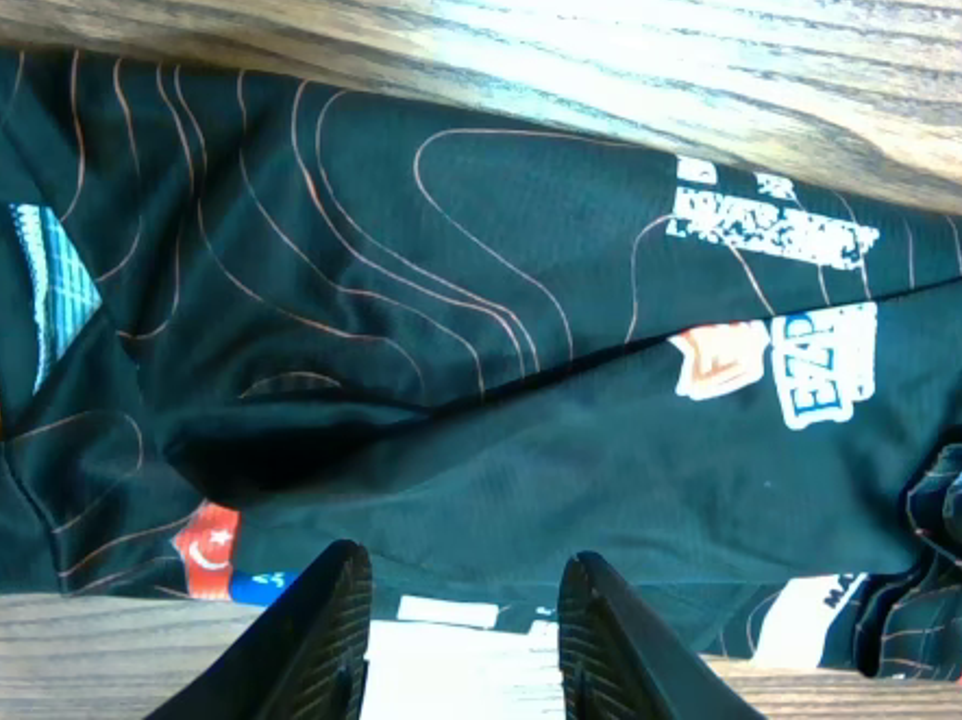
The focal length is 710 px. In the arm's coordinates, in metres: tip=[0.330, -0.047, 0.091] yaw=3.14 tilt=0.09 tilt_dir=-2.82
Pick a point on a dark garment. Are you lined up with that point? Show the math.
Dark garment: pixel (344, 299)
Where the gripper would land: (437, 321)
Error right in the image ≈ -0.022 m
Error up in the image ≈ 0.007 m
Image right, in the arm's axes = (cos(yaw), sin(yaw)) = (cos(3.14), sin(3.14)) = (-1.000, 0.002)
Image up, in the arm's axes = (-sin(yaw), cos(yaw)) = (-0.002, -1.000)
Move = error right × image right + error up × image up = -0.022 × (-1.000, 0.002) + 0.007 × (-0.002, -1.000) = (0.022, -0.007) m
New position = tip + move = (0.330, -0.047) + (0.022, -0.007) = (0.352, -0.054) m
Distance to move = √(0.022² + (-0.007)²) = 0.023 m
Lined up (within 0.02 m)? 0.023 ≥ 0.02, so no
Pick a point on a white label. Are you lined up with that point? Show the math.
White label: pixel (421, 610)
Where the gripper would land: (437, 321)
Error right in the image ≈ -0.006 m
Error up in the image ≈ -0.103 m
Image right, in the arm's axes = (cos(yaw), sin(yaw)) = (cos(3.14), sin(3.14)) = (-1.000, 0.002)
Image up, in the arm's axes = (-sin(yaw), cos(yaw)) = (-0.002, -1.000)
Move = error right × image right + error up × image up = -0.006 × (-1.000, 0.002) + (-0.103) × (-0.002, -1.000) = (0.006, 0.103) m
New position = tip + move = (0.330, -0.047) + (0.006, 0.103) = (0.336, 0.056) m
Distance to move = √(0.006² + 0.103²) = 0.103 m
Lined up (within 0.02 m)? 0.103 ≥ 0.02, so no
